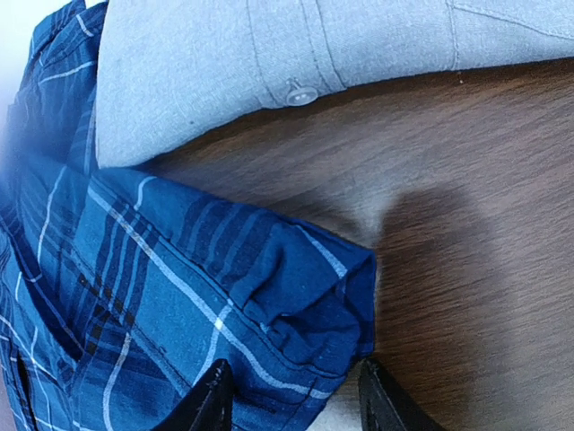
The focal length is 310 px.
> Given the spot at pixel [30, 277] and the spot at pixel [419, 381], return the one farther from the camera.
the spot at pixel [30, 277]
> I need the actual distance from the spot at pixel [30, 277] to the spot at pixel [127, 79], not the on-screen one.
about 14.9 cm
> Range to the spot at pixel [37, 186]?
about 15.0 cm
